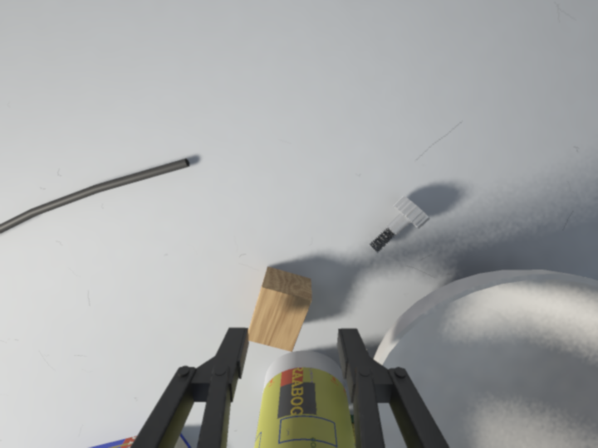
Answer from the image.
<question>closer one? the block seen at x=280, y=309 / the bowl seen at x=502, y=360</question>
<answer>the block</answer>
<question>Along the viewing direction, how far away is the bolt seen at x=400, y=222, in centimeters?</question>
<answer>about 14.9 centimeters</answer>
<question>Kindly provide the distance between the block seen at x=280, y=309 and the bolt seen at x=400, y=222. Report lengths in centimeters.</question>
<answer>about 8.6 centimeters</answer>
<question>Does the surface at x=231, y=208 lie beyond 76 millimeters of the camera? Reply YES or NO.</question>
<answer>YES</answer>
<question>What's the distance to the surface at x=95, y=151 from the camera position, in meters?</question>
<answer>about 0.153 meters</answer>
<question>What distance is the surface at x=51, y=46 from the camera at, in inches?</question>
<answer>about 5.4 inches</answer>
